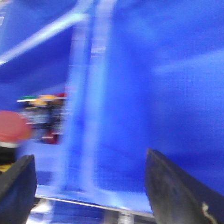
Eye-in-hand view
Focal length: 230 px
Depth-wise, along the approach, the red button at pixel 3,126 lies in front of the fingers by 3.1 inches.
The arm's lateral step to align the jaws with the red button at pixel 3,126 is 2.8 inches to the left.
